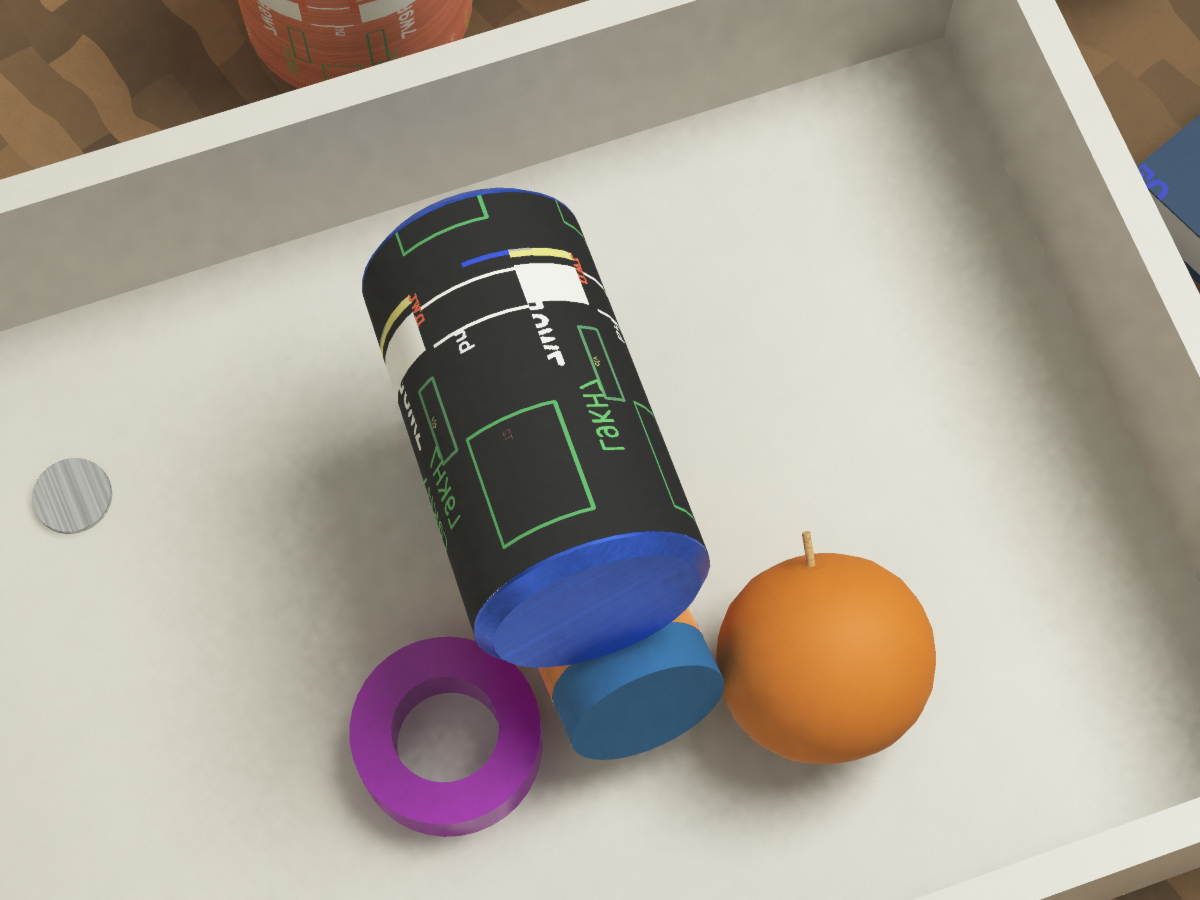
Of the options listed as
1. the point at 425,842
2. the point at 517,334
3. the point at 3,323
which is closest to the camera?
the point at 517,334

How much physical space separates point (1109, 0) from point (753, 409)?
0.200 metres

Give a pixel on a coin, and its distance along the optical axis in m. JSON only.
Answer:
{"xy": [72, 495], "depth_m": 0.695}

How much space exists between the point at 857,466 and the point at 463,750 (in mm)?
154

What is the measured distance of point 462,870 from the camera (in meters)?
0.654

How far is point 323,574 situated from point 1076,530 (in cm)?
23.7

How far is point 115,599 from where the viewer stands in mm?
685

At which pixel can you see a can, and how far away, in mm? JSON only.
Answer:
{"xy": [531, 429], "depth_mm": 571}

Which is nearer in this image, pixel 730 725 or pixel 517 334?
pixel 517 334

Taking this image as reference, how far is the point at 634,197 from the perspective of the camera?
2.406 feet

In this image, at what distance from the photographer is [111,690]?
0.674m

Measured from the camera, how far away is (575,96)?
70.6cm

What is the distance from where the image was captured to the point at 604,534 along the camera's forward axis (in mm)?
556

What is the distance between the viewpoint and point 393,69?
26.35 inches

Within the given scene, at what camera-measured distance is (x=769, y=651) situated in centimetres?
61.8

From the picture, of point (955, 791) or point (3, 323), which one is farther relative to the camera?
point (3, 323)

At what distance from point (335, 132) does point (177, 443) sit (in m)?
0.113

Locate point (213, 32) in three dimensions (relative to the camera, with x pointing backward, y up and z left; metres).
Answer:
(-0.761, 0.145, 0.134)

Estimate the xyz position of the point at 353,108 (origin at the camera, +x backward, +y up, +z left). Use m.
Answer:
(-0.667, 0.104, 0.075)
